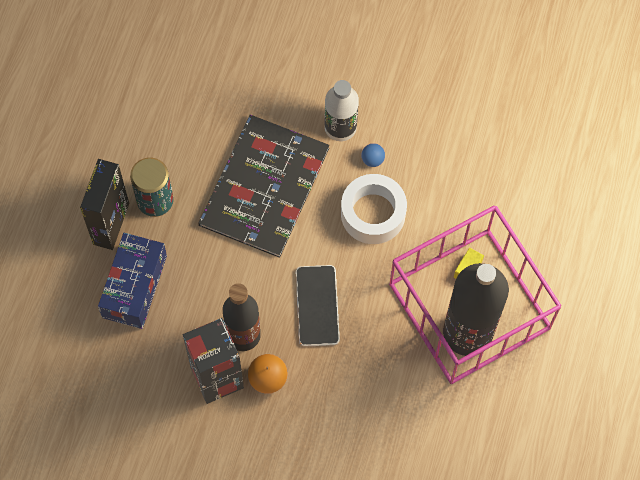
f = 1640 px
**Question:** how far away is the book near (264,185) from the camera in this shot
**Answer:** 2.93 meters

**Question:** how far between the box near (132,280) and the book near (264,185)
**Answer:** 0.30 meters

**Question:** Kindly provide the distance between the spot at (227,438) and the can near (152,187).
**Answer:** 0.45 meters

